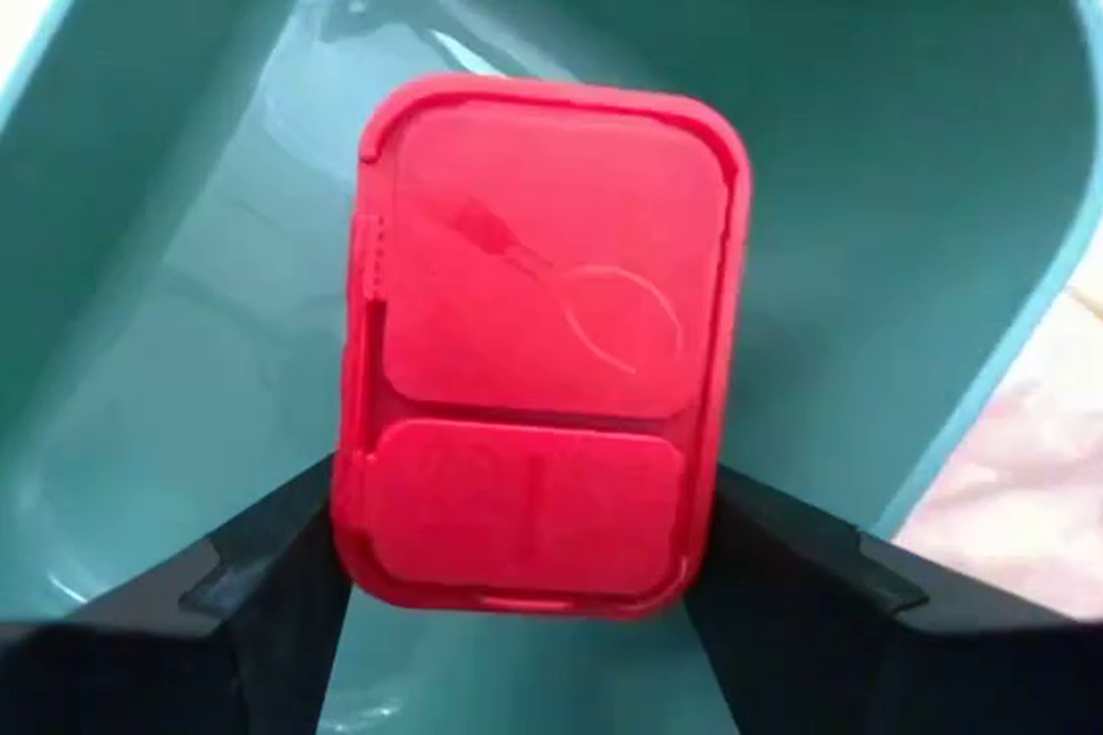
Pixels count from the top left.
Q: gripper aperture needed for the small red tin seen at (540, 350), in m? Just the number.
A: 0.046
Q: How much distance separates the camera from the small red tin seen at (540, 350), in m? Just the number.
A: 0.079
